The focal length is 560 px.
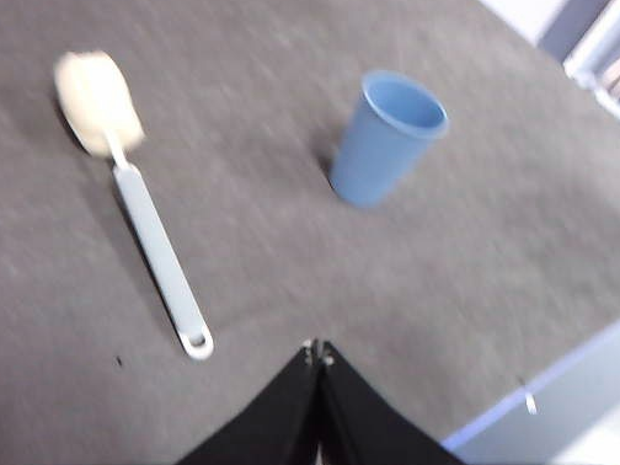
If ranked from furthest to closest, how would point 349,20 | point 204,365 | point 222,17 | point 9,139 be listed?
point 349,20 → point 222,17 → point 9,139 → point 204,365

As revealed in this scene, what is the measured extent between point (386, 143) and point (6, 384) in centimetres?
32.0

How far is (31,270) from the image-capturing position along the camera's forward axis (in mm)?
375

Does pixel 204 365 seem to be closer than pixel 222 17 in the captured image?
Yes

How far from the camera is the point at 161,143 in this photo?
505mm

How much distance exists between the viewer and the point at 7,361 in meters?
0.329

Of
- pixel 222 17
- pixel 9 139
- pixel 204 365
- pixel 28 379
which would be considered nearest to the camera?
pixel 28 379

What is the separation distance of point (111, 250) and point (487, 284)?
13.44 inches

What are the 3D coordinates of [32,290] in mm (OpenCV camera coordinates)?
(-179, 38, 365)

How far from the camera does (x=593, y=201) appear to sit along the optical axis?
71.7cm

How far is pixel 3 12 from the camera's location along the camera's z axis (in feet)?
1.781

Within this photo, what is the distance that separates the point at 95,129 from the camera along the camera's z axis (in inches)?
17.64

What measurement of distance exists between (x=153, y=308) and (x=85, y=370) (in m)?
0.063

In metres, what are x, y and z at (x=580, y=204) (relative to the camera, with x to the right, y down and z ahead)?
(0.338, -0.035, 0.699)

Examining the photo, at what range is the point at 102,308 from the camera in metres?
0.374

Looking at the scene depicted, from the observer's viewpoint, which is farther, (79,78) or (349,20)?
(349,20)

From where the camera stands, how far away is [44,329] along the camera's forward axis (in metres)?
0.350

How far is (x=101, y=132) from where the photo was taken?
451mm

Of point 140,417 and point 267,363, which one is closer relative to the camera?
point 140,417

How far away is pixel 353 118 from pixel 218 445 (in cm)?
41.9

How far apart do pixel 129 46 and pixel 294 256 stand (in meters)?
0.295

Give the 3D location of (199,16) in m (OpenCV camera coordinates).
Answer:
(-0.129, -0.254, 0.670)

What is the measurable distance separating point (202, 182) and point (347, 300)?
0.163m
